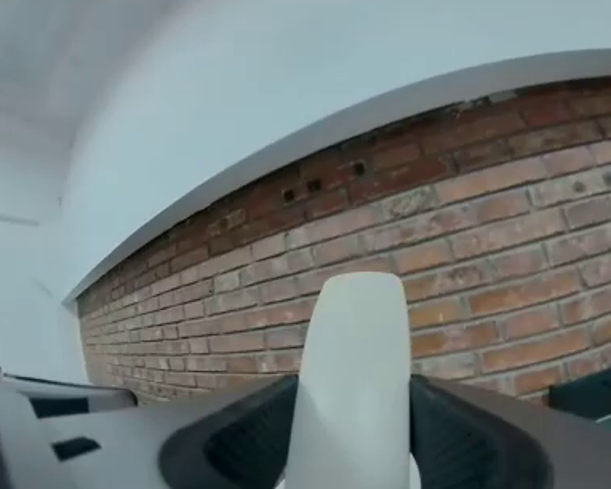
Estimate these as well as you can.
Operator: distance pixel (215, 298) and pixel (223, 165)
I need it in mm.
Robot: Roughly 405 mm.
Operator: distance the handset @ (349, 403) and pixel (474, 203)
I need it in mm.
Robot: Roughly 478 mm.
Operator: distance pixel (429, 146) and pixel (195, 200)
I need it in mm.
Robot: Roughly 628 mm.
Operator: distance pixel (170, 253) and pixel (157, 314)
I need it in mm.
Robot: Roughly 265 mm.
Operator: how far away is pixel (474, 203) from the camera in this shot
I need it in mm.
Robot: Looks like 408 mm.
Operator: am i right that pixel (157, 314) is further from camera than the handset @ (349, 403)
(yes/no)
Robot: Yes
